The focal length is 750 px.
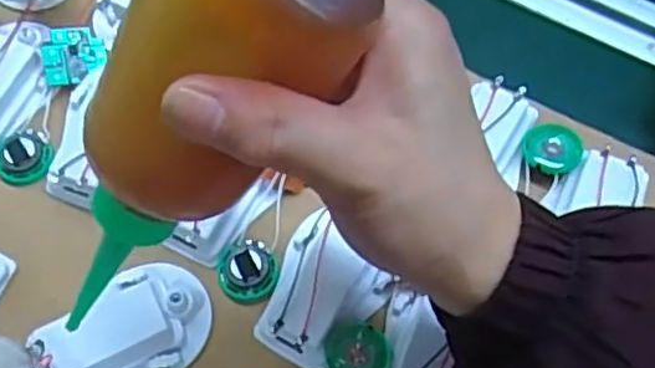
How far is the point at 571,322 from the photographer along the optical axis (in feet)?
0.711

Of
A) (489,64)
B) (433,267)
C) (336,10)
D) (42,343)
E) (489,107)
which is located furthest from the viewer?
(489,64)

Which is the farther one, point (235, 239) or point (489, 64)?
point (489, 64)

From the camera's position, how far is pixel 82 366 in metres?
0.320

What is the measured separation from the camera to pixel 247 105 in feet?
0.644

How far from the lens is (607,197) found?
337 mm

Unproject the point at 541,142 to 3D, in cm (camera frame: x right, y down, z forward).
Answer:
(10.4, -2.0, 36.3)

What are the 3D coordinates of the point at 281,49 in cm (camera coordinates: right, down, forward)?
(-1.2, -3.5, 19.2)

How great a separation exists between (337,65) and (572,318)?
0.100 m

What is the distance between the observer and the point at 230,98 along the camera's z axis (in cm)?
19.6

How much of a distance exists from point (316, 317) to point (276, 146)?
0.466ft

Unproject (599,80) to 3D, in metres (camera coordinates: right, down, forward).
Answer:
(0.141, -0.054, 0.387)

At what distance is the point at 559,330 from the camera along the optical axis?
0.717ft

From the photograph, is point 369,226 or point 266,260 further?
point 266,260

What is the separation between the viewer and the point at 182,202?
0.238m

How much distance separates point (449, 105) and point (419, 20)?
0.027 meters

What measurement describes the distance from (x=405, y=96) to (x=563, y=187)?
0.165 metres

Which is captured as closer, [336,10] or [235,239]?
[336,10]

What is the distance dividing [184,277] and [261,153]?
0.547 ft

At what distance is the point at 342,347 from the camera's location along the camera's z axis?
33.0cm

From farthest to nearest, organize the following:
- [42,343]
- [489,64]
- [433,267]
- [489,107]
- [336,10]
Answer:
[489,64] > [489,107] > [42,343] > [433,267] > [336,10]

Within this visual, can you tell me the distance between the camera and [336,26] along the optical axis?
199mm

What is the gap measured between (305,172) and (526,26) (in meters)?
0.251
